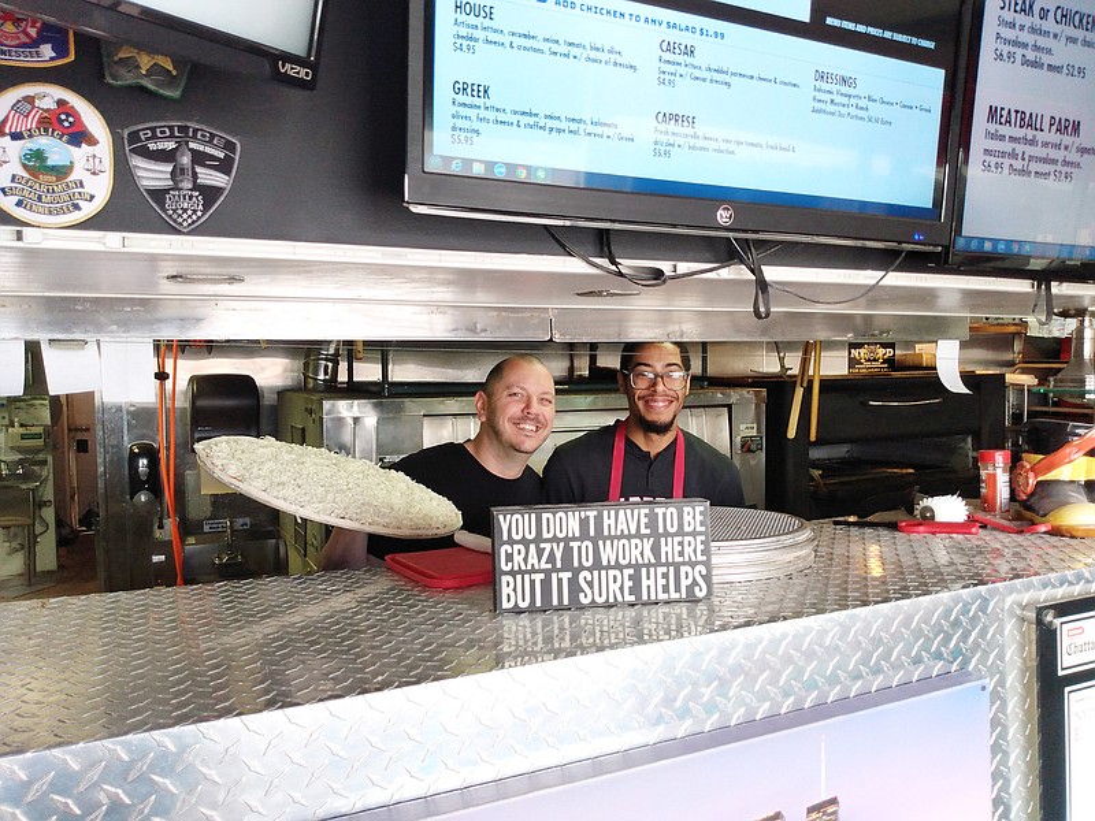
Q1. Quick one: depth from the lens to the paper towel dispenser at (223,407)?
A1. About 3280 mm.

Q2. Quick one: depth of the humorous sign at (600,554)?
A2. About 1610 mm.

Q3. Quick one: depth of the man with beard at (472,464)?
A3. About 2611 mm.

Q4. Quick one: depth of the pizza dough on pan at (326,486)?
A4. About 1734 mm.

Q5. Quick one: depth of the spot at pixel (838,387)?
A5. About 3843 mm.

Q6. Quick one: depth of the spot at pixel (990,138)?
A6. About 2000 mm.

